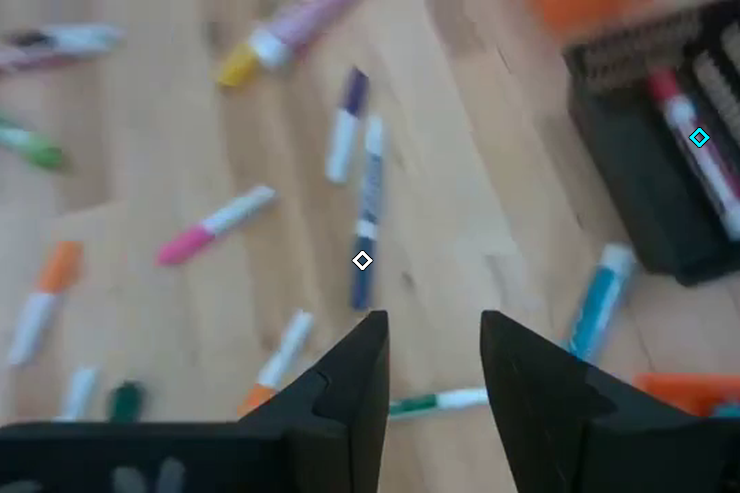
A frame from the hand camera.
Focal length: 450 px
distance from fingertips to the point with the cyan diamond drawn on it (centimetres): 26.3
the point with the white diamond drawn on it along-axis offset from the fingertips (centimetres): 17.0
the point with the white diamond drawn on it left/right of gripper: left
